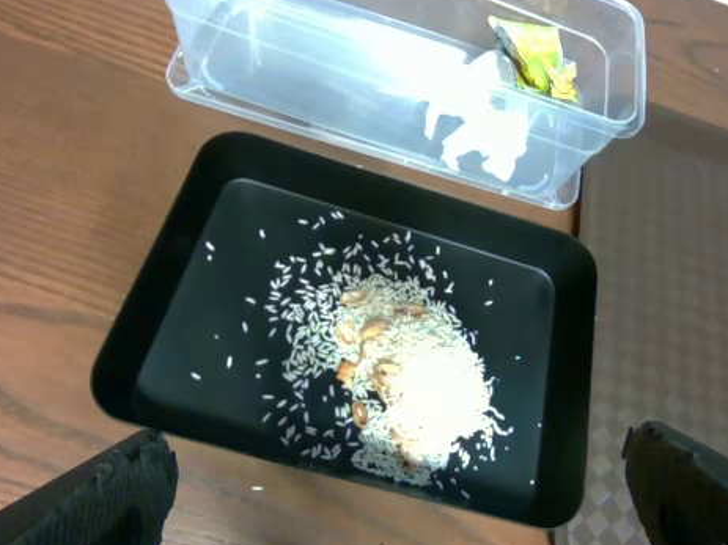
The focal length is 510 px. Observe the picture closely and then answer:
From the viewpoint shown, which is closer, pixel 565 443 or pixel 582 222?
pixel 565 443

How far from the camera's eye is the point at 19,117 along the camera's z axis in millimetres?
359

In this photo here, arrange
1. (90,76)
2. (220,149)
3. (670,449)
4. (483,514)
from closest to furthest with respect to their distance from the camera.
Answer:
(670,449), (483,514), (220,149), (90,76)

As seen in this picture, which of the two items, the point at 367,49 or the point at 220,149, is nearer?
the point at 367,49

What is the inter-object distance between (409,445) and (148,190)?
0.24 m

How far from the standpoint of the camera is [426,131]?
0.36 meters

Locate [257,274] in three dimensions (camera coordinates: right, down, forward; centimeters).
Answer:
(-6.9, 0.1, 33.7)

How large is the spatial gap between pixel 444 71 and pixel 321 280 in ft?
0.49

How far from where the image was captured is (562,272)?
359 millimetres

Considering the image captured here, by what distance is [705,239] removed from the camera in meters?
0.41

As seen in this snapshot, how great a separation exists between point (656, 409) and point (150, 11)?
0.48 meters

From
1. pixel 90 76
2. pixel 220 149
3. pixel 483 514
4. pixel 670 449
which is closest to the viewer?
pixel 670 449

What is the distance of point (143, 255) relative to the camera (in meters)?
0.33

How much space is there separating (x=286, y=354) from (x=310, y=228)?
89mm

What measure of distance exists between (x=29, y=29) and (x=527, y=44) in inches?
14.15

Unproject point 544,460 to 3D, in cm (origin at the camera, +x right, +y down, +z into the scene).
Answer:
(11.4, 11.9, 31.5)

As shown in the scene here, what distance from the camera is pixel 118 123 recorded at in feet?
1.21

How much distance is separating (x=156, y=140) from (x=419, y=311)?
22.0 cm

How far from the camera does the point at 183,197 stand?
31.3 centimetres

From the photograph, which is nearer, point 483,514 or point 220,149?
point 483,514

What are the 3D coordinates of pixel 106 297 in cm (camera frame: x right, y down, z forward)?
(-15.6, 1.5, 32.0)

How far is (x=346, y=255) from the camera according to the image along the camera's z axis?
351mm

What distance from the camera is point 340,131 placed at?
382 mm
